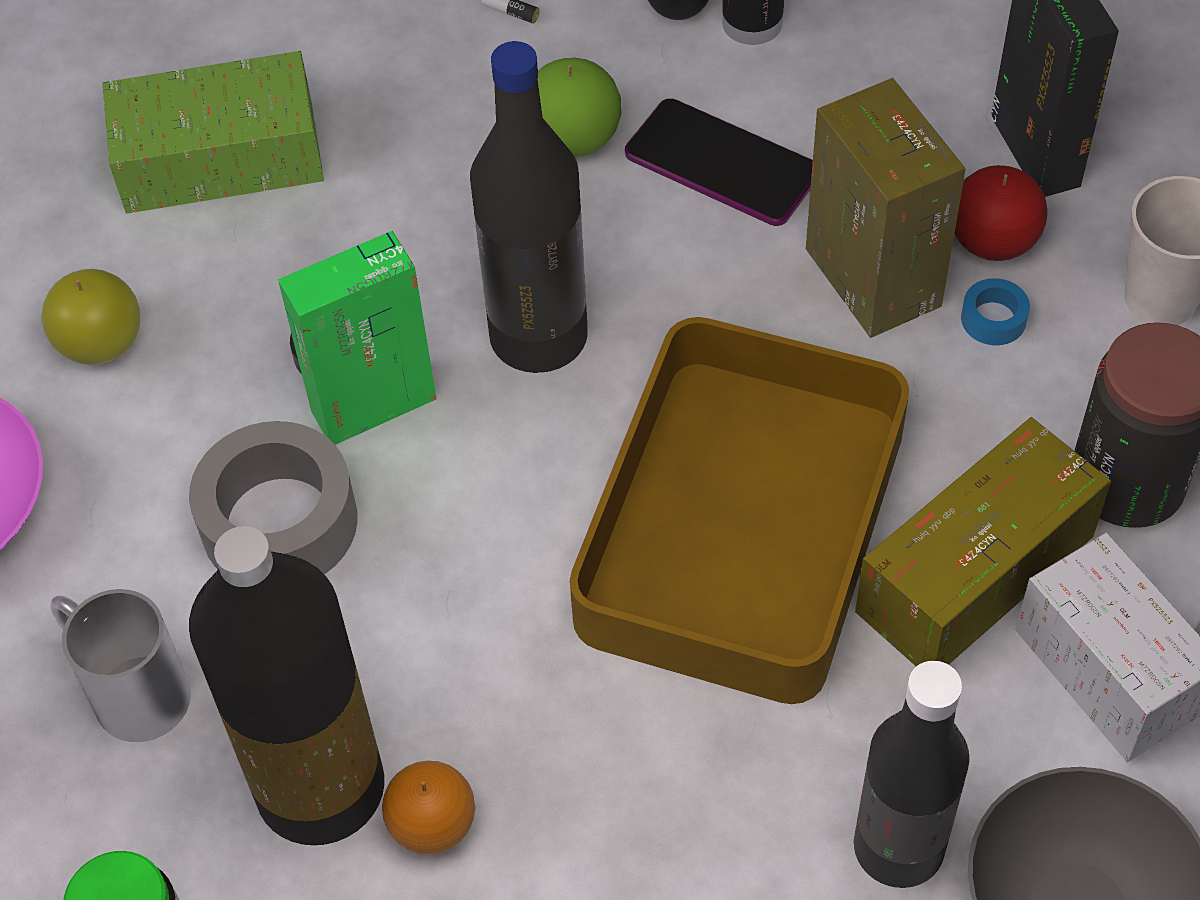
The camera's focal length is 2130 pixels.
1. how far is it the bottle at pixel (528, 225) to the surface at (442, 324)
Answer in a sentence.
In the real scene, the bottle at pixel (528, 225) and the surface at (442, 324) are separated by 20 centimeters, point to point.
2. What distance separates the surface at (442, 655) from the camera? Answer in a sentence.
Along the camera's viewing axis, the surface at (442, 655) is 149 centimeters out.
3. If I'm looking through this camera, how far away is the box at pixel (882, 206)? Answer in a sentence.
The box at pixel (882, 206) has a depth from the camera of 151 centimeters.
4. How far is the surface at (864, 802) from where the picture was taken? Answer in a sentence.
Measured from the camera, the surface at (864, 802) is 133 centimeters away.
5. what depth is the bottle at pixel (528, 225) at
Answer in a sentence.
The distance from the camera to the bottle at pixel (528, 225) is 147 centimeters.
6. Camera-to-surface at (350, 238) range? Answer in a sentence.
The estimated depth of the surface at (350, 238) from the camera is 170 centimeters.
7. Report the depth value at the surface at (442, 324). Answer in a sentence.
Judging by eye, the surface at (442, 324) is 165 centimeters from the camera.
